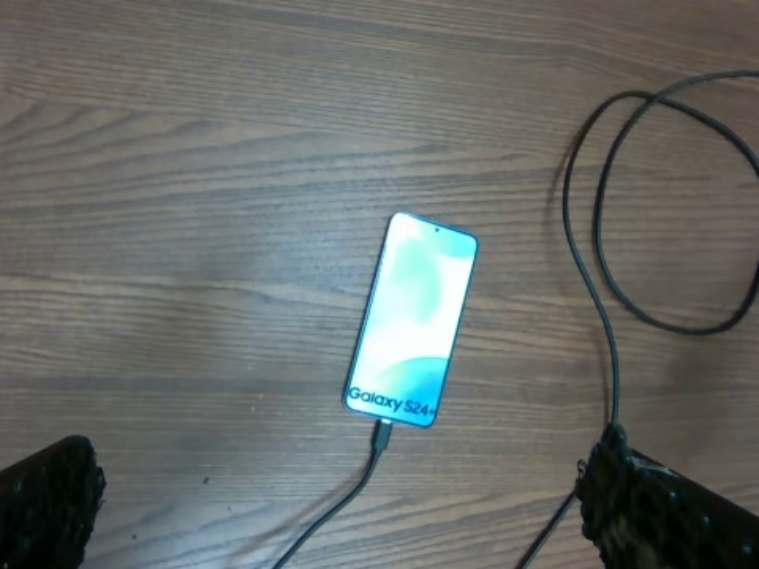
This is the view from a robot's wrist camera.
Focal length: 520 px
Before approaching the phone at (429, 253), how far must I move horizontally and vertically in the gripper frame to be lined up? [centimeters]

Right by 6.2cm, down by 8.4cm

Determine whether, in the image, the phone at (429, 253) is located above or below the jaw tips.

Above

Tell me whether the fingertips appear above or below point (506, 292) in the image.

Below

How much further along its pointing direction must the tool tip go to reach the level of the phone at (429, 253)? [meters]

0.305m

